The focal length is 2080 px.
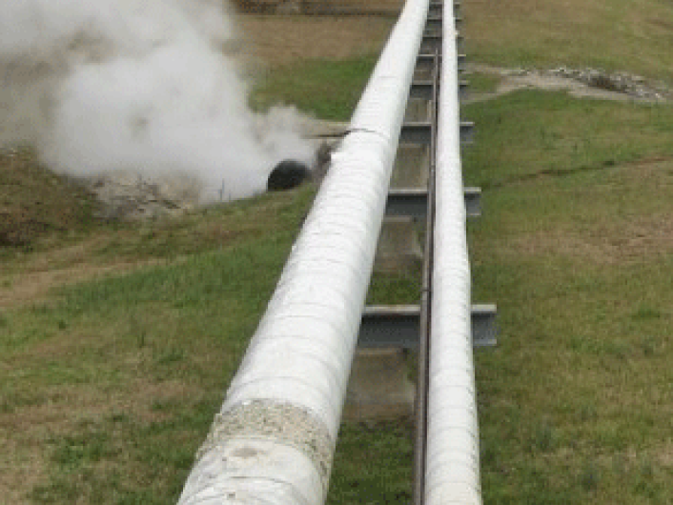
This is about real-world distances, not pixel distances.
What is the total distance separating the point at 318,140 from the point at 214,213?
10.2 feet

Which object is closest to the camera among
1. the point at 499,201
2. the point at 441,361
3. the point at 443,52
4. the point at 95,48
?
the point at 441,361

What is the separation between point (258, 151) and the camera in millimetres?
20044

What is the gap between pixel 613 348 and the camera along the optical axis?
10157 mm

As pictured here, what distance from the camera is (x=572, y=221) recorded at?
14008 mm

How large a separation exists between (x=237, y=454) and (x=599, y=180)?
1140 centimetres

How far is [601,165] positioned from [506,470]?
28.6 ft

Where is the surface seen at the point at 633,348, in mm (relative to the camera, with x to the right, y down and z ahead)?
(1454, 468, 10123)

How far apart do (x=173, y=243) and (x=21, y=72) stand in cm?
776

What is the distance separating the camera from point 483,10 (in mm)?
30816

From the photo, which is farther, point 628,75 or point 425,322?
point 628,75

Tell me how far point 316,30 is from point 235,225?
40.2 ft

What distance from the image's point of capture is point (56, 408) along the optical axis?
32.5ft

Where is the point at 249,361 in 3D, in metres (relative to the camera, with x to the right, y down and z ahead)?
(-0.23, 0.29, 5.52)

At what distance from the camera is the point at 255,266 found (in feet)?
44.3

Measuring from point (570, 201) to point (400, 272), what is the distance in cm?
322

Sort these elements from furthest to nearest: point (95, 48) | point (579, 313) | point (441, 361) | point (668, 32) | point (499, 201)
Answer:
point (668, 32) > point (95, 48) > point (499, 201) > point (579, 313) > point (441, 361)

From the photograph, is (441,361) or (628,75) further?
(628,75)

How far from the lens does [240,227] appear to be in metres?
16.1

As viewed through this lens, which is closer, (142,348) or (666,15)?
(142,348)

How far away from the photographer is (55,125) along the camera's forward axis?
2080cm

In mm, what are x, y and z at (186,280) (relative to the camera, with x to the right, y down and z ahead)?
(-958, 180, 13312)

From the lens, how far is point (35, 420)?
9.69 m
